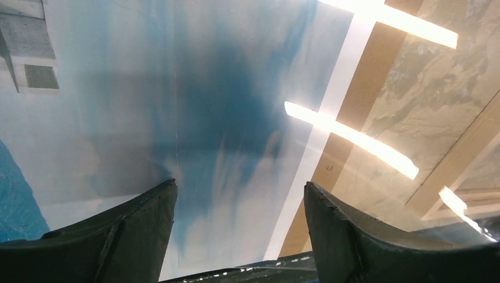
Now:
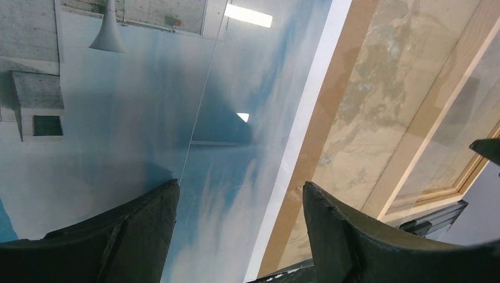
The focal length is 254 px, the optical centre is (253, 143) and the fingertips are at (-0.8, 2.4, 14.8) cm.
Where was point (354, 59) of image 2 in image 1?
[415, 11]
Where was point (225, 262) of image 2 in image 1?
[243, 238]
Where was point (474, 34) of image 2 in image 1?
out of view
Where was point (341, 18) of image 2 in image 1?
out of view
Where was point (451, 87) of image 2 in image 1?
out of view
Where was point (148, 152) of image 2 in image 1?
[153, 116]
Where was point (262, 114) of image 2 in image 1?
[286, 78]
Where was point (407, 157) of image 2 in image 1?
[478, 144]
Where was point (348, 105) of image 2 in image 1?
[402, 73]
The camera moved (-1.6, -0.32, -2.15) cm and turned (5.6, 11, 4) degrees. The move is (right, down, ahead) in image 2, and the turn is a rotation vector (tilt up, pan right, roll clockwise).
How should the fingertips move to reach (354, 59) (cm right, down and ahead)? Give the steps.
Same point in image 1: (415, 11)
Lens distortion: small, but the shift is too small to rely on once the turn is undone
Depth by eye ≈ 18.0 cm
Right of the camera = (x - centre x) × depth / focal length = (354 - 253) × 18.0 / 254 = 7.2 cm
Down from the camera = (y - centre y) × depth / focal length = (59 - 143) × 18.0 / 254 = -6.0 cm
From the fingertips = (right, down, depth) - fingertips = (7.2, -6.0, 18.0) - (-0.8, 2.4, 14.8) = (8.0, -8.4, 3.2) cm
If I closed now, would that point be between the fingertips? no
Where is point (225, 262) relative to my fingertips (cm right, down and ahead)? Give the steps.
Same point in image 1: (243, 238)
Lens distortion: small
Corrected for the turn = (243, 238) rotated by (-5.6, -11, -4) degrees = (200, 273)
Parallax in x = 200 - 225 = -25 px
Pixels from centre = 200 - 253 = -53 px
Depth = (focal length × move right - pixels from centre × move ahead) / parallax = (254 × (-1.6) - (-53) × (-2.15)) / (-25) = (-406.4 - 113.95) / (-25) = -520.35 / (-25) = 20.8 cm
Right of the camera = (x - centre x) × depth / focal length = (225 - 253) × 20.8 / 254 = -2.3 cm
Down from the camera = (y - centre y) × depth / focal length = (262 - 143) × 20.8 / 254 = 9.7 cm
From the fingertips = (right, down, depth) - fingertips = (-2.3, 9.7, 20.8) - (-0.8, 2.4, 14.8) = (-1.5, 7.3, 6.0) cm
If I closed now, would that point be between the fingertips? no
